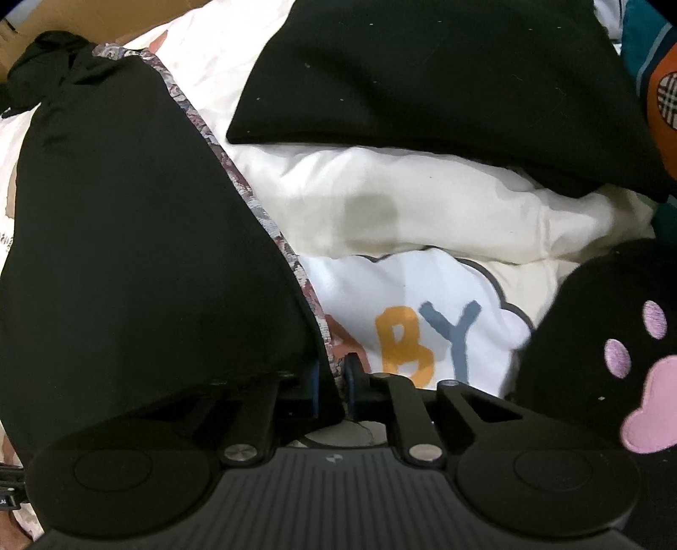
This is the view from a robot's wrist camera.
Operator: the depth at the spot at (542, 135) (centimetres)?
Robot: ~11.9 centimetres
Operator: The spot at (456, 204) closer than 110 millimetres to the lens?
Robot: nope
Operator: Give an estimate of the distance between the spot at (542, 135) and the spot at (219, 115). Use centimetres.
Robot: ~21.4 centimetres
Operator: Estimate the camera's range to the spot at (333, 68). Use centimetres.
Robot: ~14.5 centimetres
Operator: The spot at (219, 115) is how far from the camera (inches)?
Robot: ~7.9 inches
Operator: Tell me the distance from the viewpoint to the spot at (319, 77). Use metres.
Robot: ~0.150 metres
